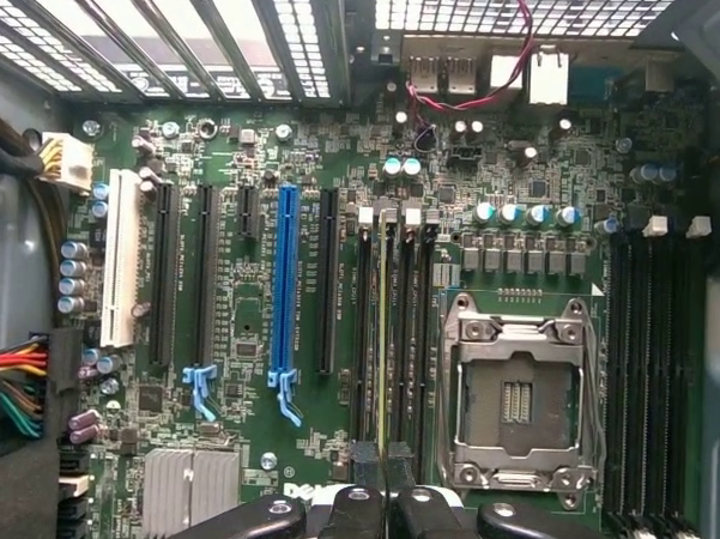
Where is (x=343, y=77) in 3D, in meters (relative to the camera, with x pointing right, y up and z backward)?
(-0.007, 0.084, -0.208)

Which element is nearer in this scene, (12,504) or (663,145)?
(12,504)

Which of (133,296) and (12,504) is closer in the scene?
(12,504)

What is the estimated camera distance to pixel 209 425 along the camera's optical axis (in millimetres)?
233

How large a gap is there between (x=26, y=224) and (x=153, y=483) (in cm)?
13.9

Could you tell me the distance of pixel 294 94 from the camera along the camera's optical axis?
8.91 inches

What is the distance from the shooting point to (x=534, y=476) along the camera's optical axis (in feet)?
0.739

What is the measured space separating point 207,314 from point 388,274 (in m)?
0.092

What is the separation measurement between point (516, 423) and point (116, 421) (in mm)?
200

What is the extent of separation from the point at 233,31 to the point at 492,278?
15.8cm

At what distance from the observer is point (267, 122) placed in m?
0.242

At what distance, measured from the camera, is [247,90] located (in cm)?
22.6

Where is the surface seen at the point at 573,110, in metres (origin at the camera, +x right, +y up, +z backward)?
(0.107, 0.080, -0.237)

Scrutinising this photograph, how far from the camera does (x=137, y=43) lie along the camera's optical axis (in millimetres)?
186

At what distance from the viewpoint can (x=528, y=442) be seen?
0.747 feet

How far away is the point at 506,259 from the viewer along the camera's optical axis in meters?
0.231
